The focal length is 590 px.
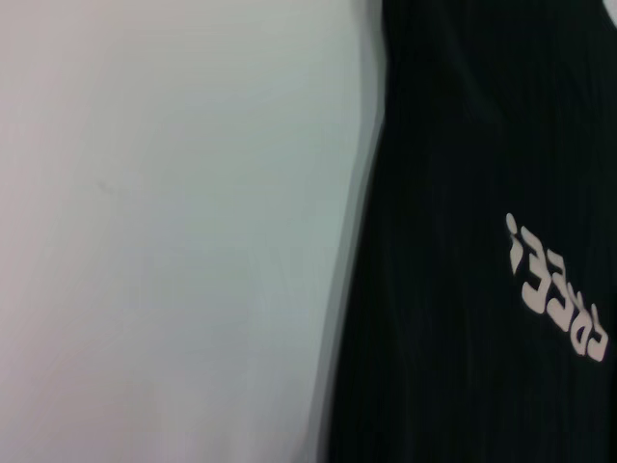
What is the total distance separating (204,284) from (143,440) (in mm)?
47

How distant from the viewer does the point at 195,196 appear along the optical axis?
0.595 feet

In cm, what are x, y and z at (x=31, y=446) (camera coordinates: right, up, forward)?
(-6.0, -4.7, 13.1)

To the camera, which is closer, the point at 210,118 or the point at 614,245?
the point at 210,118

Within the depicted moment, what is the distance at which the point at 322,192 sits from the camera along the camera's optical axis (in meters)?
0.23

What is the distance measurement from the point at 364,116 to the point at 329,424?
13.6 centimetres

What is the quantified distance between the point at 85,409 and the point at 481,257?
232mm

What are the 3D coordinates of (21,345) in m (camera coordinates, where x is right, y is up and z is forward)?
(-0.063, -0.025, 0.134)

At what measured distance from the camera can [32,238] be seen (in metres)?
0.14

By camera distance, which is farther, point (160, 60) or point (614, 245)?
point (614, 245)

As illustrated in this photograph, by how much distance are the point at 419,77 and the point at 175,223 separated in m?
0.16

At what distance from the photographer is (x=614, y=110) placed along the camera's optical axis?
2.137 feet

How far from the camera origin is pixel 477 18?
0.39 meters

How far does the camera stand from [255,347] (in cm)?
18.8

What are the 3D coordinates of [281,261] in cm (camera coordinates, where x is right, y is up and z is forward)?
(-0.7, -0.9, 20.5)

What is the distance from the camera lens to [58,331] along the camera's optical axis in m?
0.14

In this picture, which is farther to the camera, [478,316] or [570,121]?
[570,121]

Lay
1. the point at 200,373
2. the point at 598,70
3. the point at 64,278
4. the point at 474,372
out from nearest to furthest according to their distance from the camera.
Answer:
the point at 64,278
the point at 200,373
the point at 474,372
the point at 598,70

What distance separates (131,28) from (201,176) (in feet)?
0.16

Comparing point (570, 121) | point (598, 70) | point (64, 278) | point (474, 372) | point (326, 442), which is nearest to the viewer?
point (64, 278)

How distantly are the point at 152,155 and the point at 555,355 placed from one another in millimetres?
310

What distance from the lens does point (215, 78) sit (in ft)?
0.65

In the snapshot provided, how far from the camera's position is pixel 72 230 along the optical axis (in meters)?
0.15
